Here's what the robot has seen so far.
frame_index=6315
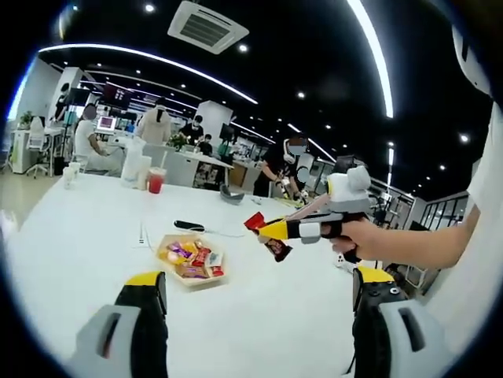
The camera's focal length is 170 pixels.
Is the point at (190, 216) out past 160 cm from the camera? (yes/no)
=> No.
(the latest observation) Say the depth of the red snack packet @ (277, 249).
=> That's 27.4 cm.
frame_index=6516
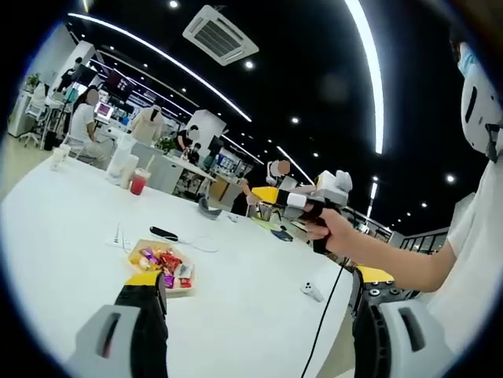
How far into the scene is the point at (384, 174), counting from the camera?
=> The depth is 321.9 cm.
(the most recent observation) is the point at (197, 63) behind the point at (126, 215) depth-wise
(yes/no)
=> Yes.
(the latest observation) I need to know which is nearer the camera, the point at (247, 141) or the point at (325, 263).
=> The point at (325, 263) is in front.
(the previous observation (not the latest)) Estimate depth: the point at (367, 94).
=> It's 213.2 cm away.
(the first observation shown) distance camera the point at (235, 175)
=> Its depth is about 489.6 cm.
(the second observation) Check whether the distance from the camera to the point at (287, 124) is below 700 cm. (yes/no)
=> Yes.
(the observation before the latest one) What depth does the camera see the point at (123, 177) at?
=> I'd say 64.3 cm.
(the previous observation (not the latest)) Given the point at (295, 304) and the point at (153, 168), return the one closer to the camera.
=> The point at (295, 304) is in front.
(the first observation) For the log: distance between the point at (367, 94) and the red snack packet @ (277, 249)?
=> About 332.6 cm apart.
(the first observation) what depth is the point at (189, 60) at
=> 257.5 cm, roughly.
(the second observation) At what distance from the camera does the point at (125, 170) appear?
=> Estimated at 64.3 cm.
